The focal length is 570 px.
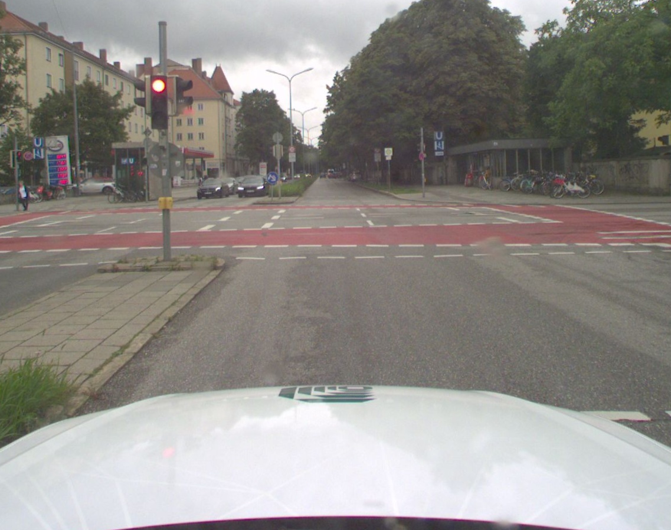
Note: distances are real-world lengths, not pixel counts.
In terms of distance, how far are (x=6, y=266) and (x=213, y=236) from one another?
15.5ft

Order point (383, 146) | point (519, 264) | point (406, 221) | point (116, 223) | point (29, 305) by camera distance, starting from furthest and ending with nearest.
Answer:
point (383, 146), point (116, 223), point (406, 221), point (519, 264), point (29, 305)

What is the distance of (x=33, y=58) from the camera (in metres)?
54.8

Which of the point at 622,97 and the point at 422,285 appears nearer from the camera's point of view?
the point at 422,285

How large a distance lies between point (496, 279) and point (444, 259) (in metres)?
1.67

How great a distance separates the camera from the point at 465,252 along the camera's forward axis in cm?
1077

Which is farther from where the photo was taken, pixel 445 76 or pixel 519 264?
pixel 445 76

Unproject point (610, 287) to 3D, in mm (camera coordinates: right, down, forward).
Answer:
(3498, 247, 7560)

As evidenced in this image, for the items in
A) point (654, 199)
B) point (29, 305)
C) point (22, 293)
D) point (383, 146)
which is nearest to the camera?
point (29, 305)

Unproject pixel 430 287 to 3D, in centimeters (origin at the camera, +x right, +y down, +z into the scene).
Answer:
(121, 26, 757)

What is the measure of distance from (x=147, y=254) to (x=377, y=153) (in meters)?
44.3

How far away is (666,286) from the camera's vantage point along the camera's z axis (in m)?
7.63

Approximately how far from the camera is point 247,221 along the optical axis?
1848 cm

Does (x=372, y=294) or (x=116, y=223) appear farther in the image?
(x=116, y=223)

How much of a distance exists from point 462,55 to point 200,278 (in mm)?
42786

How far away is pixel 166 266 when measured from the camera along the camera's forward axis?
902 centimetres

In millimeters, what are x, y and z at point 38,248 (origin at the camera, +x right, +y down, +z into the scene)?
(-6736, -377, 12853)

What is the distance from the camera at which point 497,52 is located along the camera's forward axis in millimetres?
46588

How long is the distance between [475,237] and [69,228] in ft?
41.3

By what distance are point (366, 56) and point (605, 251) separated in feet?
147

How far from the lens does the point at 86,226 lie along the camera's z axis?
59.4 feet

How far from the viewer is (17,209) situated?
95.6ft

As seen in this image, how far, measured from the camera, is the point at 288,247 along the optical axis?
1168 centimetres
